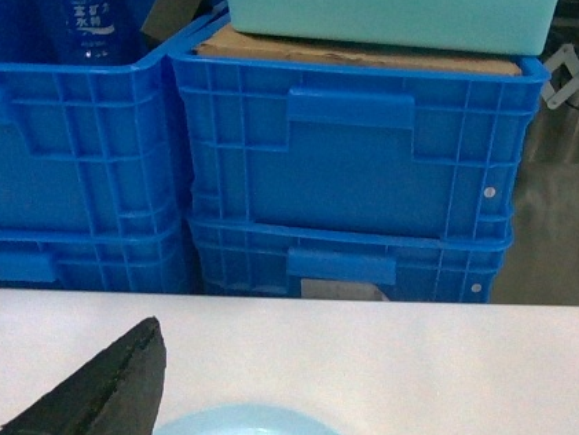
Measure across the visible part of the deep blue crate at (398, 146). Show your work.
Real size ≈ 29.1 cm
Endpoints: (191, 141), (522, 149)
Size in pixels = sqrt((522 - 191)^2 + (149 - 141)^2) = 331 px
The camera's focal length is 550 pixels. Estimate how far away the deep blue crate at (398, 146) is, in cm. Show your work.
Distance = focal length * real size / size in pixels = 550 * 29.1 / 331 = 48.4 cm
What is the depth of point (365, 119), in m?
0.46
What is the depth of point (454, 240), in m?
0.52
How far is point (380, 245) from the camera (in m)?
0.52
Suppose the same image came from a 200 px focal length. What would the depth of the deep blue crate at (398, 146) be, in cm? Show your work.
Distance = focal length * real size / size in pixels = 200 * 29.1 / 331 = 17.6 cm
